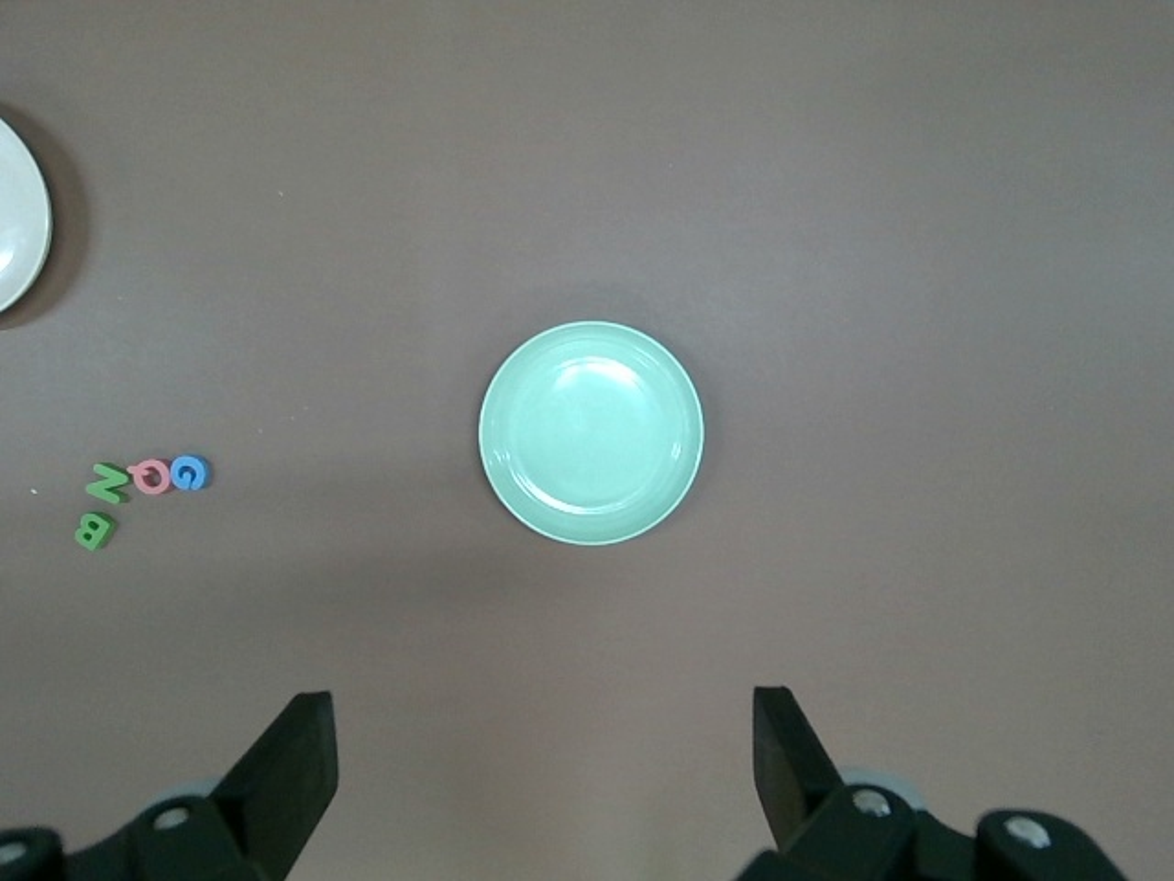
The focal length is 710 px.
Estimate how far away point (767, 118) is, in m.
0.62
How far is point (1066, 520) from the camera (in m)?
0.67
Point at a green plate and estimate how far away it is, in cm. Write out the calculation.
Location: (591, 432)
Endpoints: (477, 434), (705, 434)
Span in the image = 705 - 477 = 228 px
Physical span ≈ 20.1 cm
Distance = focal length · physical span / span in the image = 710 · 20.1 / 228 = 62.6 cm
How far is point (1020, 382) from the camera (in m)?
0.66
